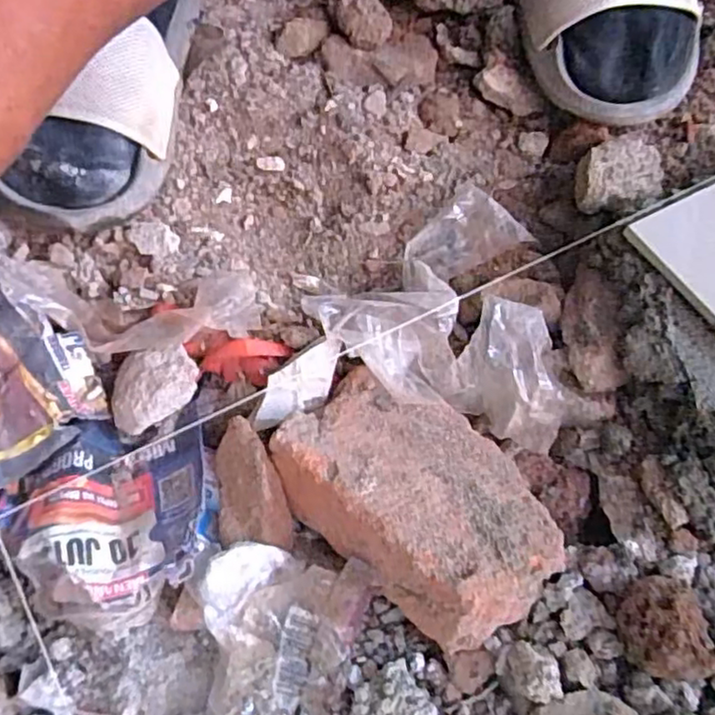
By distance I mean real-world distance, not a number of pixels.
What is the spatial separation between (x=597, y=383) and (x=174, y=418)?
208mm

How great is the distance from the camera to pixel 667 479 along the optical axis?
294 mm

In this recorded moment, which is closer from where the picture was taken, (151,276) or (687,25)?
(151,276)

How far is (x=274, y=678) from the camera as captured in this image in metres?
0.271

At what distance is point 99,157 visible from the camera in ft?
1.196

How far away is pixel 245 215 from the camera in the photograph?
1.327 ft

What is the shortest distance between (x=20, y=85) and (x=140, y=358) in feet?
0.477

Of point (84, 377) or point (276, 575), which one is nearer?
point (276, 575)

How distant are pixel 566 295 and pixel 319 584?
20.0 centimetres

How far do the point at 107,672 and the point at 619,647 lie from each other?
21.8cm

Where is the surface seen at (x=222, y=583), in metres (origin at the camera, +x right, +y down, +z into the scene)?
(-0.057, 0.096, 0.281)

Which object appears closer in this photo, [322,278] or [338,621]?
[338,621]

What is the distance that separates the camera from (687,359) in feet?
1.012

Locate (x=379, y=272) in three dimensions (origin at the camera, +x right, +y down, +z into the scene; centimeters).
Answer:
(1.3, -5.0, 38.8)

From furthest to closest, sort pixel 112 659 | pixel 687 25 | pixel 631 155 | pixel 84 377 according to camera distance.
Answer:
pixel 687 25 > pixel 631 155 > pixel 84 377 > pixel 112 659

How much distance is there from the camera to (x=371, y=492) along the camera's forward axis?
28.3 centimetres

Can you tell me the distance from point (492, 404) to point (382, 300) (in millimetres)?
78

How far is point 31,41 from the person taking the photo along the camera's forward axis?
0.206m

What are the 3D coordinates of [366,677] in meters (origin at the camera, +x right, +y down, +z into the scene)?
(0.004, 0.139, 0.289)

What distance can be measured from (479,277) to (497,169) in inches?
3.59

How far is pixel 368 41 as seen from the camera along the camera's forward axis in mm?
447

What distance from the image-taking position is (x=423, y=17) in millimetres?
475

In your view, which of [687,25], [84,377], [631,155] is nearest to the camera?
[84,377]
